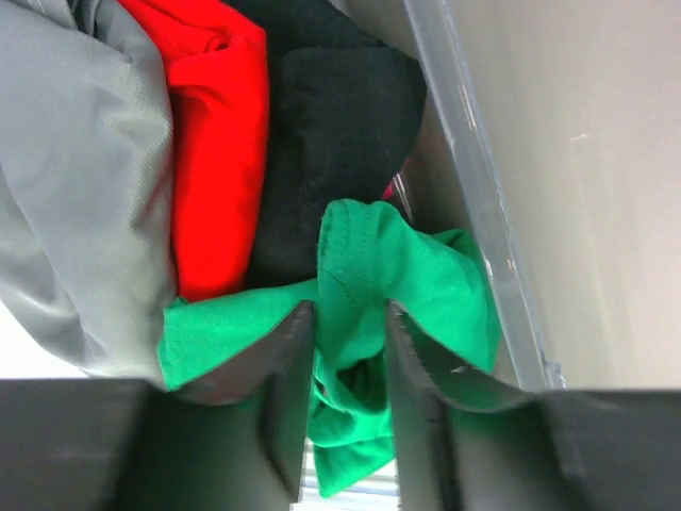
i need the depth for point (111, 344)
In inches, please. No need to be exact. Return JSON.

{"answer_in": 8}

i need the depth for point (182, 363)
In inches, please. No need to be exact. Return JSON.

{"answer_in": 8}

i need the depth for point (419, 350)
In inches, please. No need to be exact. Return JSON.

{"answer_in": 4}

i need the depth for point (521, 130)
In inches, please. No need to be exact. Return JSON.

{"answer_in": 8}

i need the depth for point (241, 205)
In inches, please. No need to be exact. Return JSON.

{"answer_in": 7}

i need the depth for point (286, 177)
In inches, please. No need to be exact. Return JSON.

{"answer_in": 7}

